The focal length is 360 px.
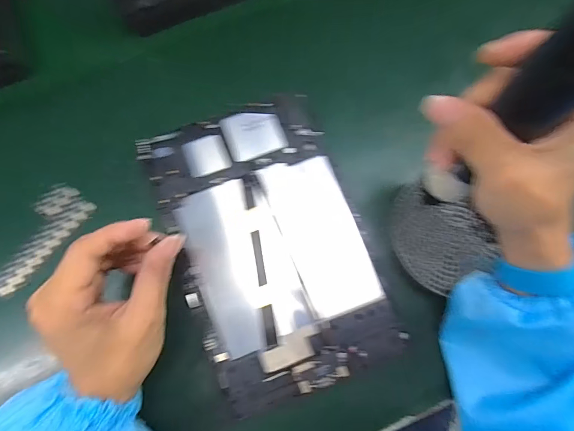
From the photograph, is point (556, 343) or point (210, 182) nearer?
point (556, 343)

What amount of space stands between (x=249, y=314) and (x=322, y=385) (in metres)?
0.079

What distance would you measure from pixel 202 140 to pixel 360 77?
0.522 ft

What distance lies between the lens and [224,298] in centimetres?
28.4

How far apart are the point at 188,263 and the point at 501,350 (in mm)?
247

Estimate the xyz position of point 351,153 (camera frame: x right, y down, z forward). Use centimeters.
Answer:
(6.4, -6.0, 34.9)

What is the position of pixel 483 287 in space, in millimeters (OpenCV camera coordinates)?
(140, 51, 246)

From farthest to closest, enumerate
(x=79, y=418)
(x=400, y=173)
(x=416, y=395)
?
(x=400, y=173) → (x=416, y=395) → (x=79, y=418)

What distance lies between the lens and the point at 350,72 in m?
0.345

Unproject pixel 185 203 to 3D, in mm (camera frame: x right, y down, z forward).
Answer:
(-84, -9, 299)

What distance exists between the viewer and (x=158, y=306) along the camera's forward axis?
233mm

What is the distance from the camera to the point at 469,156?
19.2 cm

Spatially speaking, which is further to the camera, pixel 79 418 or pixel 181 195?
pixel 181 195

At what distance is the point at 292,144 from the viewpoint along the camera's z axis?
31.1 cm

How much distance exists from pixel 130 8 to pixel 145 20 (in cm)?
1.5

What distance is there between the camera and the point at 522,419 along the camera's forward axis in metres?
0.240

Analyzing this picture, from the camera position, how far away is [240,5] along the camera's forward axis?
0.355 metres

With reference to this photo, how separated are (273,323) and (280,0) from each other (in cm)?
30.0

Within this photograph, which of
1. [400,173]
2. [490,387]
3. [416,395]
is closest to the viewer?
[490,387]

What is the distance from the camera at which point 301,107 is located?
1.048ft

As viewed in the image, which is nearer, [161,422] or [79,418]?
[79,418]

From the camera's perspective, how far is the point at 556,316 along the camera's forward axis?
0.207 m

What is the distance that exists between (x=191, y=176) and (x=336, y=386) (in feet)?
0.677
